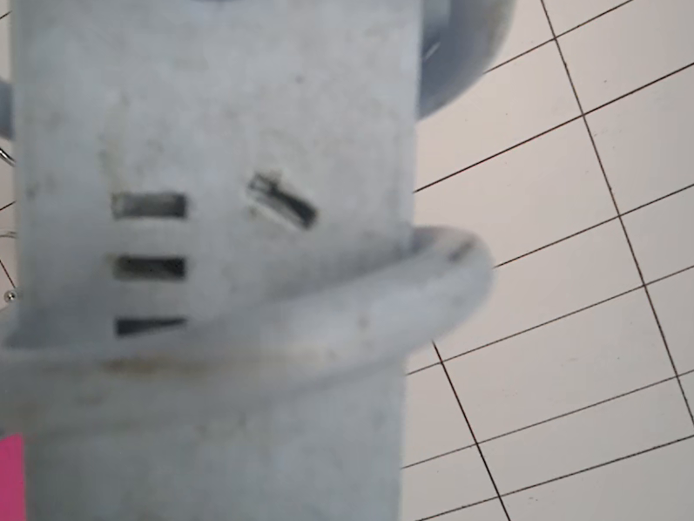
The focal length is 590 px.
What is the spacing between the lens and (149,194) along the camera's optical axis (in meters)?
0.063

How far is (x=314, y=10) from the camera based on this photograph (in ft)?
0.210

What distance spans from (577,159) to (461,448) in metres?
0.237

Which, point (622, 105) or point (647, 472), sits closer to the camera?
point (622, 105)

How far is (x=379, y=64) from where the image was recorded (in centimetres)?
6.6

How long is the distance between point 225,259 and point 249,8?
0.086 ft

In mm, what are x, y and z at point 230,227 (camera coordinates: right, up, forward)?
(-14, 4, 65)

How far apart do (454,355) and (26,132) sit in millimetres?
482

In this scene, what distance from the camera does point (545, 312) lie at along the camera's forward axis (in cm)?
51.4

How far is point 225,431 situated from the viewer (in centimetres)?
6.8

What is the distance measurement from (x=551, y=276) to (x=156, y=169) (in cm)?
47.6

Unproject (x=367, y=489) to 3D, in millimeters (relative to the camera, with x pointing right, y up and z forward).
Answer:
(1, -25, 73)

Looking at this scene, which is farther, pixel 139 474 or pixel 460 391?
pixel 460 391

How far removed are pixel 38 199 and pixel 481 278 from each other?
51mm

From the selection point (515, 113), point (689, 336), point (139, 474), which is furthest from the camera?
point (689, 336)

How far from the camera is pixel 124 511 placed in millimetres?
66

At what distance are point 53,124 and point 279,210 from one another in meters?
0.027

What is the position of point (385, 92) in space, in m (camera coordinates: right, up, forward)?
(0.004, 0.018, 0.067)

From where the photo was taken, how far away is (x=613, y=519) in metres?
0.565

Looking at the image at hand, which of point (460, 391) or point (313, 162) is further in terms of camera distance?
point (460, 391)

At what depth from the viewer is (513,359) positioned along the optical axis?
0.523 metres

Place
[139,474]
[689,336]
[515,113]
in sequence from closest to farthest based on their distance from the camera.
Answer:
[139,474] < [515,113] < [689,336]

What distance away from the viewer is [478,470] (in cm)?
54.8
